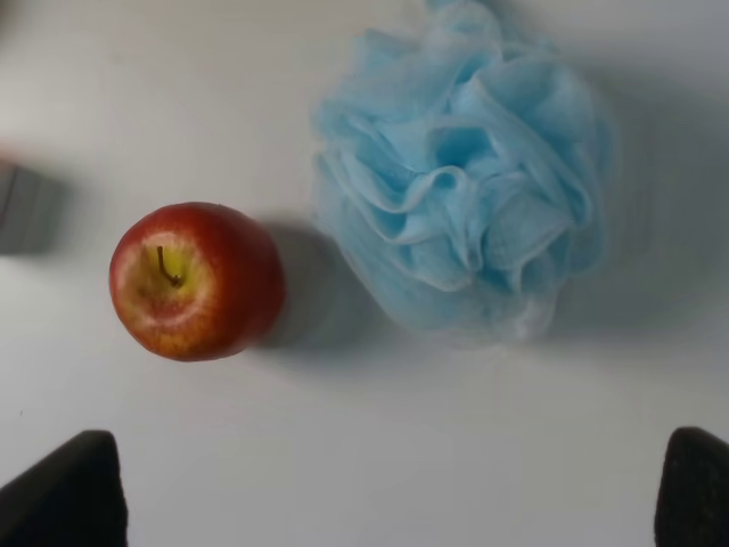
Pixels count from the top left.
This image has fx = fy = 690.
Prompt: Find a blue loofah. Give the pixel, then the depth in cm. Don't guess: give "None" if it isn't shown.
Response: 467,170, 27.8 centimeters

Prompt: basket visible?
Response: no

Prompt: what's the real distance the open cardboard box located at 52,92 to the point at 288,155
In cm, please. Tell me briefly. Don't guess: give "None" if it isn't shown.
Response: None

